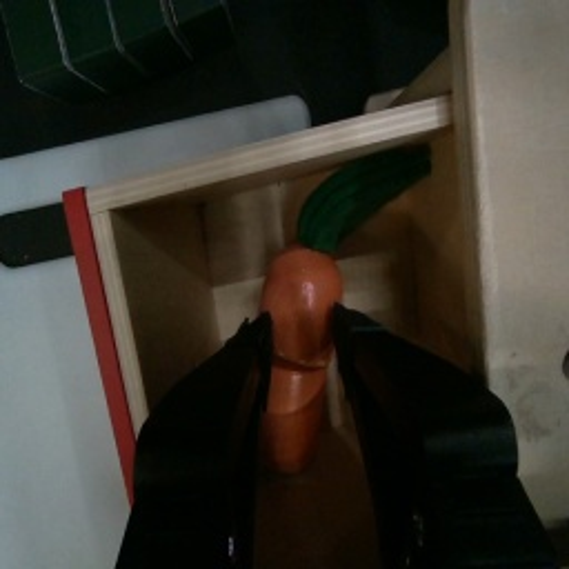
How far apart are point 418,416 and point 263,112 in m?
0.147

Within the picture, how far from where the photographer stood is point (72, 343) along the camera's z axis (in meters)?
0.190

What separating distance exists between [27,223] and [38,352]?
5.3cm

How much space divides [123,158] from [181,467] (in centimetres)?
15.1

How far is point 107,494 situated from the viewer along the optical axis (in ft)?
0.643

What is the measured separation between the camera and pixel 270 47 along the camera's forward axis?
0.184m

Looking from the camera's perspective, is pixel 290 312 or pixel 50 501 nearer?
pixel 290 312

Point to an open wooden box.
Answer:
(156, 267)

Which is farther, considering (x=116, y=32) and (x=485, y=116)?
(x=116, y=32)

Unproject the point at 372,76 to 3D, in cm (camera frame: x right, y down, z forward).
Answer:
(4.7, -8.4, 18.5)

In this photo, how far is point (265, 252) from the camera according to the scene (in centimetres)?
18.3

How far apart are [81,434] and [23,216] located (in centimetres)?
9.4

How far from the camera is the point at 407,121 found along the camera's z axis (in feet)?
0.322

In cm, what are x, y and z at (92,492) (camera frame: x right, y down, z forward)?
(-10.9, 8.8, 19.6)

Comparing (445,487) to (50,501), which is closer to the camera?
(445,487)

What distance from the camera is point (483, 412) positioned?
0.240 ft

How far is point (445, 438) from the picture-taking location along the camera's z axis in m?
0.071

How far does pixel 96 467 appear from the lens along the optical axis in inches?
7.67

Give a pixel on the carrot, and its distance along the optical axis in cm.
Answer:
(296,356), 14.1 cm
